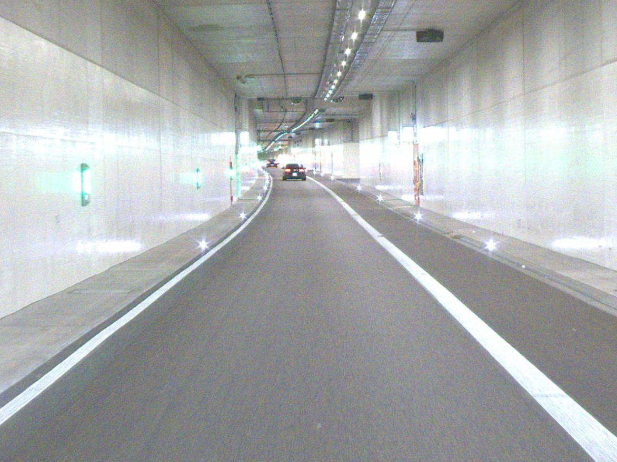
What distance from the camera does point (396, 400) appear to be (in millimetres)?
12273

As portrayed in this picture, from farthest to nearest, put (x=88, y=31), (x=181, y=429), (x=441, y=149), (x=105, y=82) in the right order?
(x=441, y=149)
(x=105, y=82)
(x=88, y=31)
(x=181, y=429)

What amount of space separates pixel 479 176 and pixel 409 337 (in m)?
35.4

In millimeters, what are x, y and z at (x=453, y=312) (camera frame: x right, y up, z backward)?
(1602, -898, -20012)

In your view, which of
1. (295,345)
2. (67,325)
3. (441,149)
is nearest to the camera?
(295,345)

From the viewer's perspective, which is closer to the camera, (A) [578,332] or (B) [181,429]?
(B) [181,429]

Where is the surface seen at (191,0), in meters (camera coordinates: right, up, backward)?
(-2.30, 4.51, -35.44)

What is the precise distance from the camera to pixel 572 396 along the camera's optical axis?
12.7 m

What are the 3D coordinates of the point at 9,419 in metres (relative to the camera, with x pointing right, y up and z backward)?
(-1.84, -1.15, -11.18)

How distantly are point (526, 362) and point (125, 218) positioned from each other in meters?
13.3

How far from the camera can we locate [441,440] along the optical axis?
10520mm

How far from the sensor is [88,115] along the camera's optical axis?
23.3 metres

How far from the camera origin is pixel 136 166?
29.1 meters

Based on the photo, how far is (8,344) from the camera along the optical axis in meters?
15.7

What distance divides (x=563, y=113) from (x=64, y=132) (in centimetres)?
1433

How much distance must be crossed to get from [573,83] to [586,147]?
1.78 m

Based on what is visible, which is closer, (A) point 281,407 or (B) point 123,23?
(A) point 281,407

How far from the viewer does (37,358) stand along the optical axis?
47.8 feet

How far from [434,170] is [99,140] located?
45.1 metres

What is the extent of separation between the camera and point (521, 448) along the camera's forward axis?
33.6ft

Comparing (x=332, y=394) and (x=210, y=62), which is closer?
(x=332, y=394)

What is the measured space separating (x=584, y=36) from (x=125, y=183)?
27.2ft

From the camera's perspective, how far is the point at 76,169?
73.0 feet
